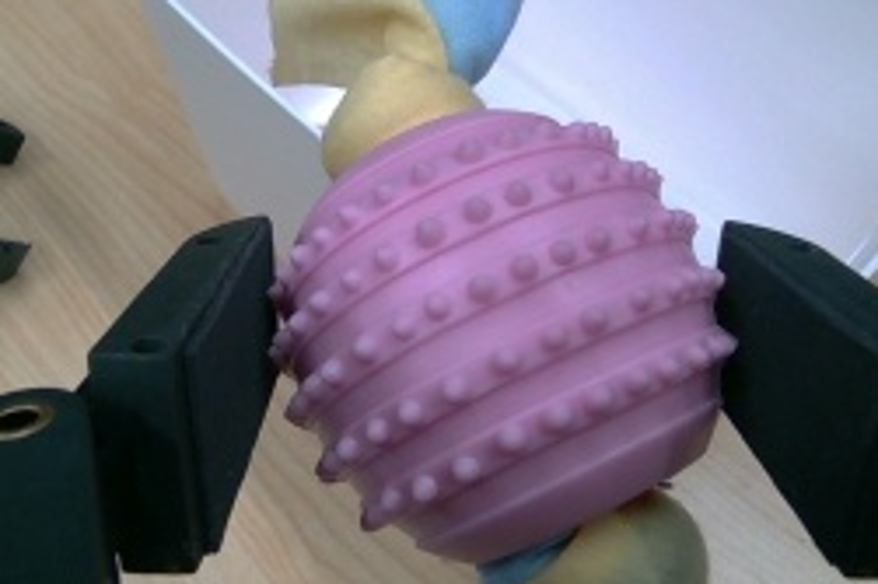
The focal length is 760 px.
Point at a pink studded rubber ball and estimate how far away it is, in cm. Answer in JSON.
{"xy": [501, 344], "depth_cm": 7.7}
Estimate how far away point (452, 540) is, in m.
0.082
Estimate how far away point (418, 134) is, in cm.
9.1
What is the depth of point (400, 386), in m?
0.081
